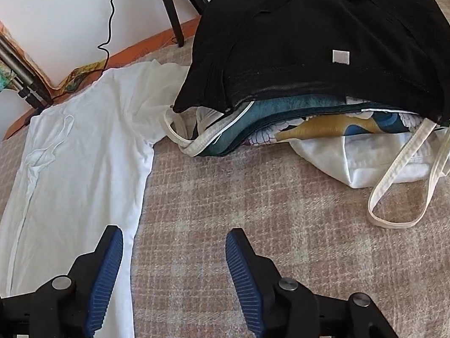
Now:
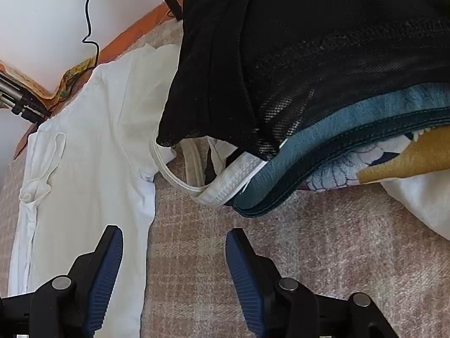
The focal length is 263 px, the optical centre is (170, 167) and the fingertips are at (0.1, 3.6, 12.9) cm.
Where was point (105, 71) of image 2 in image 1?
[117, 73]
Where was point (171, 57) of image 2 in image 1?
[175, 71]
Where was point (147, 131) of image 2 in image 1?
[155, 115]
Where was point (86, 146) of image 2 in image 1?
[95, 126]
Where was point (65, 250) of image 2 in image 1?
[70, 199]
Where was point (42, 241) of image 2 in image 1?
[42, 199]
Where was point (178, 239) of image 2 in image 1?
[168, 183]
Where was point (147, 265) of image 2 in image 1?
[143, 201]
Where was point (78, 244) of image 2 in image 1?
[84, 194]
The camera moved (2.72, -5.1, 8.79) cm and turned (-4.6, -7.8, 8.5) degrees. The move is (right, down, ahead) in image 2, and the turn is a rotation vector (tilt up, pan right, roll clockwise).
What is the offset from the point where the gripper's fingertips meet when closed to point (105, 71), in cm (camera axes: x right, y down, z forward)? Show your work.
Same point in image 1: (117, 73)
Lens distortion: small
With the camera's turn undone = (117, 73) rotated by (4.6, 7.8, -8.5) degrees = (137, 57)
Disparity in x = 137 - 105 = 32 px
Pixels from centre = 137 - 170 = -33 px
Depth = (focal length * move right - pixels from centre * move ahead) / disparity = (263 * 2.72 - (-33) * 8.79) / 32 = (715.36 - (-290.07)) / 32 = 1005.43 / 32 = 31.4 cm
Right of the camera ~ -8.4 cm
Down from the camera ~ -12.3 cm
Offset = (right, down, depth) - fingertips = (-8.4, -12.3, 31.4) - (0.1, 3.6, 12.9) = (-8.5, -15.9, 18.5) cm
If I closed now, would that point be between the fingertips? no
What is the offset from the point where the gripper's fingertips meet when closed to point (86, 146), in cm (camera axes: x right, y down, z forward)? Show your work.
Same point in image 1: (95, 126)
Lens distortion: small
With the camera's turn undone = (95, 126) rotated by (4.6, 7.8, -8.5) degrees = (125, 115)
Disparity in x = 125 - 86 = 39 px
Pixels from centre = 125 - 170 = -45 px
Depth = (focal length * move right - pixels from centre * move ahead) / disparity = (263 * 2.72 - (-45) * 8.79) / 39 = (715.36 - (-395.55)) / 39 = 1110.91 / 39 = 28.5 cm
Right of the camera ~ -9.5 cm
Down from the camera ~ -2.3 cm
Offset = (right, down, depth) - fingertips = (-9.5, -2.3, 28.5) - (0.1, 3.6, 12.9) = (-9.6, -5.9, 15.6) cm
If I closed now, would that point be between the fingertips? no
